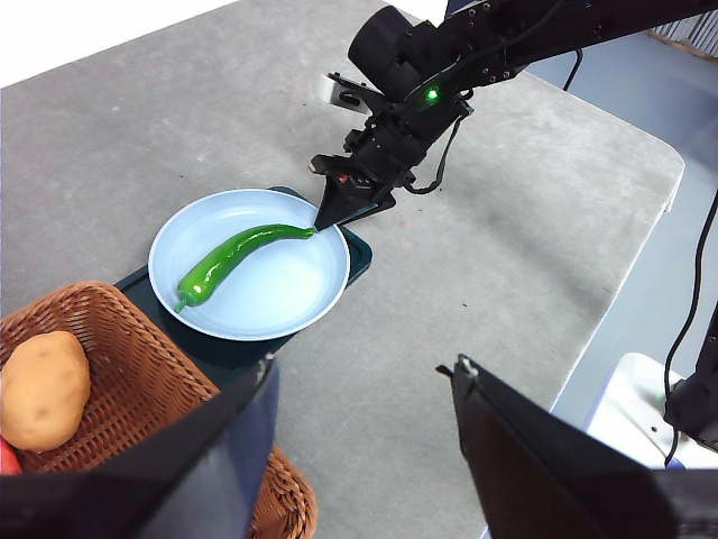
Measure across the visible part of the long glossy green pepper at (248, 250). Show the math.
Actual size ~ 14.0 cm
Endpoints: (177, 293), (289, 226)
Size in pixels = sqrt((289 - 177)**2 + (293 - 226)**2) = 131 px
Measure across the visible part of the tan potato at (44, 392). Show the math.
Actual size ~ 8.5 cm
Endpoints: (44, 334), (44, 449)
Size in pixels = 449 - 334 = 115 px
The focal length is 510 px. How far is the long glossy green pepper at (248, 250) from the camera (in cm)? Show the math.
Depth = focal length * actual size / size in pixels = 510 * 14.0 / 131 = 54.5 cm
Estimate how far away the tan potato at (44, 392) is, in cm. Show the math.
Depth = focal length * actual size / size in pixels = 510 * 8.5 / 115 = 37.7 cm
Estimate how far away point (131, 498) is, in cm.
6.4
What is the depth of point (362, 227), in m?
0.616
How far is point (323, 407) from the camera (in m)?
0.467
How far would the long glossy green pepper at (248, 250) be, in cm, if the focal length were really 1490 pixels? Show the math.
Depth = focal length * actual size / size in pixels = 1490 * 14.0 / 131 = 159.2 cm
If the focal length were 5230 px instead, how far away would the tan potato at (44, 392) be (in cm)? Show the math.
Depth = focal length * actual size / size in pixels = 5230 * 8.5 / 115 = 386.6 cm
